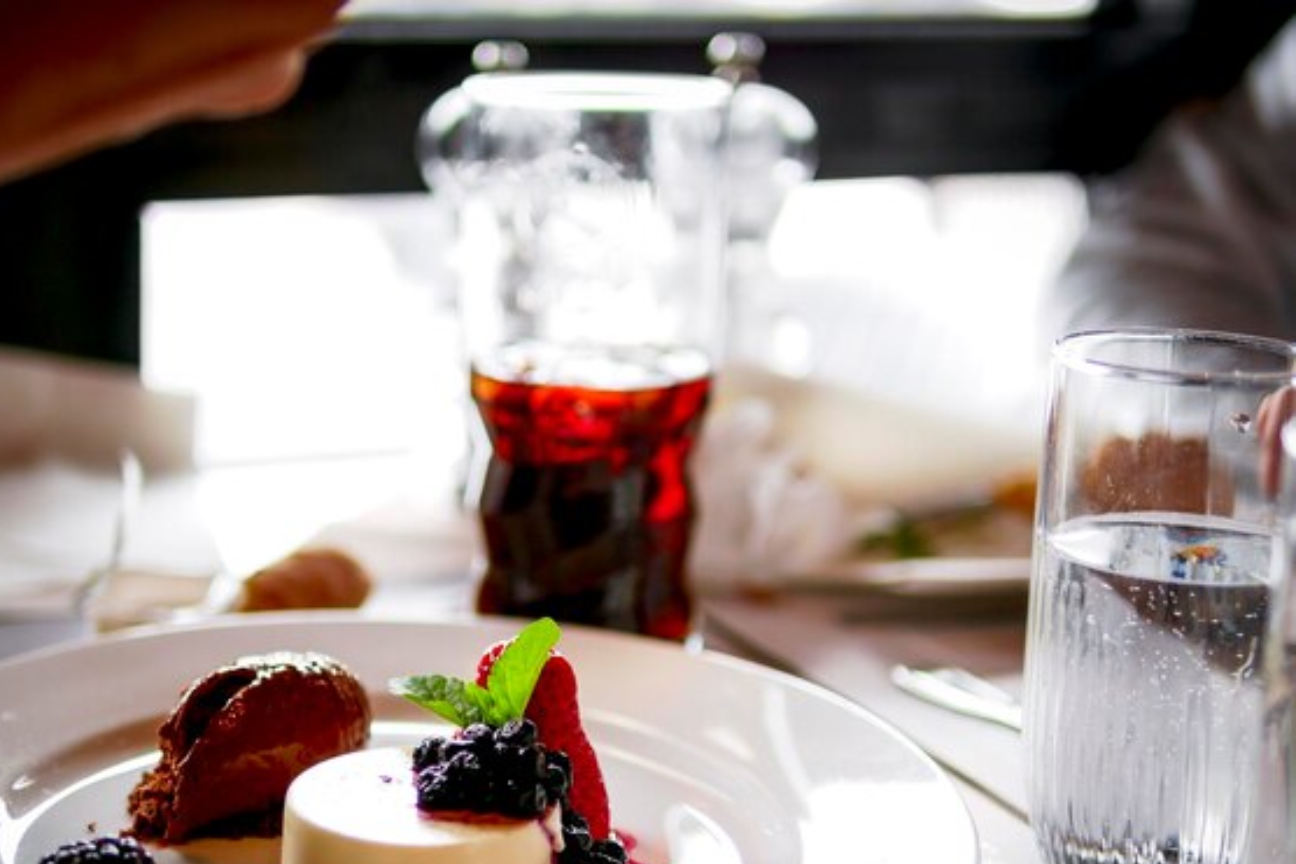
how long is the strawberry slice
51 mm
open gripper how much for the brown pastry piece seen at (248, 746)?
39 mm
How much does the brown pastry piece seen at (248, 746) measure along its longest side?
65 mm
Next, the distance between the strawberry slice seen at (565, 734) and the mint leaf sprig seen at (495, 688).
25 mm
how far away is the brown pastry piece seen at (248, 746) from the camera in this shot
722 mm
Can you tell how far the strawberry slice is from the camera?
709 mm
